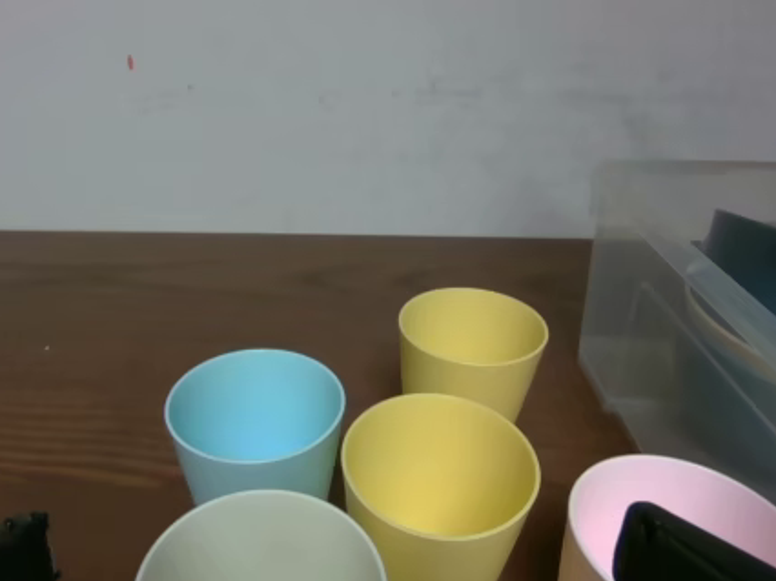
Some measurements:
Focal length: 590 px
Operator: Is the pink cup at (x=680, y=485) to the gripper's left or to its right? Use a full sentence.
Robot: Horizontally, the pink cup at (x=680, y=485) is offset from the gripper to the right.
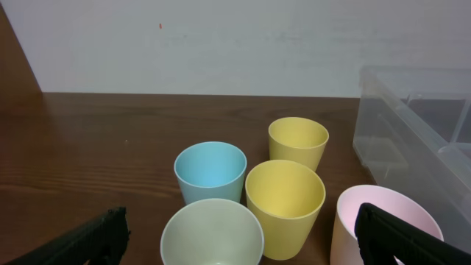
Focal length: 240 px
Operator: Is the pink cup at (x=377, y=195) to the gripper's left or to its right? Use a full sentence.
Robot: Horizontally, the pink cup at (x=377, y=195) is offset from the gripper to the right.
